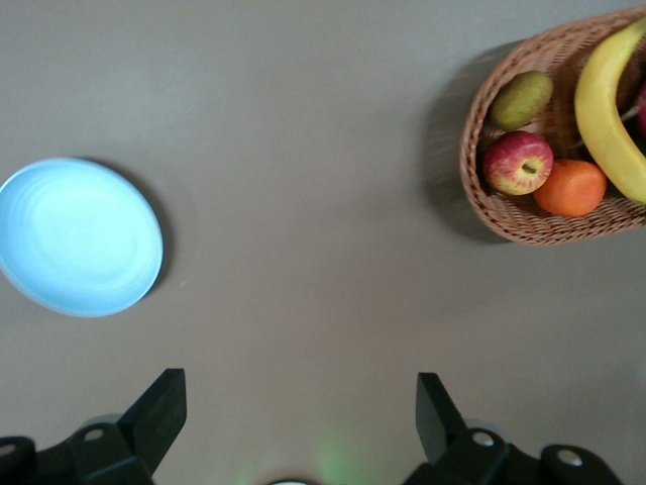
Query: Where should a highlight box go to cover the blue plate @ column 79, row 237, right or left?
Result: left
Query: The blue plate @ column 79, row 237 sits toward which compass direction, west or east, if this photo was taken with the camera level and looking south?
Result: east
